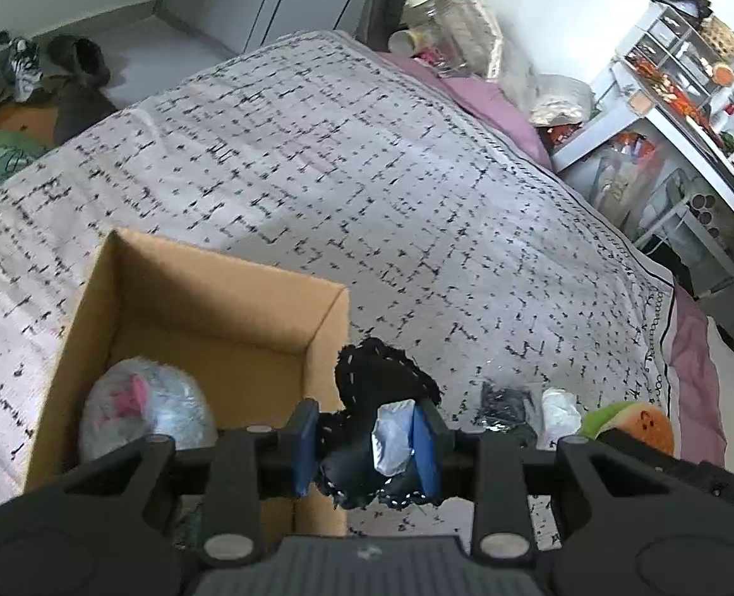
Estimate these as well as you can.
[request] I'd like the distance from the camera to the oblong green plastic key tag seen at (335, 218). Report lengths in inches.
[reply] I'd need a view that shows the oblong green plastic key tag, and this one doesn't.
[request] What's the range from the camera to the spot at (554, 380) in inches?
[reply] 17.4 inches
[request] Check whether the camera can see an open brown cardboard box.
[reply] yes
